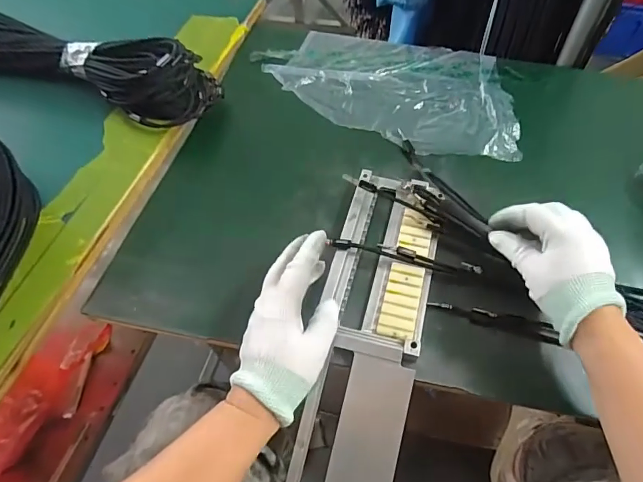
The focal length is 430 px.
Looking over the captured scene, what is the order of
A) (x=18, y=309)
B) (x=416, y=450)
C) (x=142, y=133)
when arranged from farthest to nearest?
(x=416, y=450) > (x=142, y=133) > (x=18, y=309)

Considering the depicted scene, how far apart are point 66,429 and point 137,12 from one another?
756 millimetres

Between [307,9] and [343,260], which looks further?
[307,9]

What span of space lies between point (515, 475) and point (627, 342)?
0.449 m

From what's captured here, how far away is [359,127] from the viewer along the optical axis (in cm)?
55.3

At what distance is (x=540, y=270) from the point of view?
0.338 metres

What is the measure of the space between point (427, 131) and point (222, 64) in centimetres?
29.8

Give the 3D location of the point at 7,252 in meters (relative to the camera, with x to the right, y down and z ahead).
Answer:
(-0.300, 0.011, 0.441)

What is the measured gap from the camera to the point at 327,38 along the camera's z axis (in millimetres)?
658

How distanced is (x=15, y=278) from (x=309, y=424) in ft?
1.012

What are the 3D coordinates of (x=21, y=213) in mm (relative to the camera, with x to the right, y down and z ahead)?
(-297, -27, 458)

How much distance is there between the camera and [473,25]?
0.772 metres

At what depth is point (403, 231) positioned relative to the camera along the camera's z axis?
1.485 ft

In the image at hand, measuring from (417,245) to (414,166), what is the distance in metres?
0.114

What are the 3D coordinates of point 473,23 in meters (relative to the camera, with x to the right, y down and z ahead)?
(0.285, -0.406, 0.773)

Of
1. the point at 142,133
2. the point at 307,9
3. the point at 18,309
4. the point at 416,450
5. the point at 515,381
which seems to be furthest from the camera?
the point at 307,9

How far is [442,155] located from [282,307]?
28.9 cm

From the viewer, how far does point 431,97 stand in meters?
0.564

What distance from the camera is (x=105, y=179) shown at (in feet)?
1.604

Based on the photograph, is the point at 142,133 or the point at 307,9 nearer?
the point at 142,133

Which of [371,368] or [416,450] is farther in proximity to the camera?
[416,450]

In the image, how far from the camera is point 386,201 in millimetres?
477

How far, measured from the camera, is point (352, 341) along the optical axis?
1.247 feet
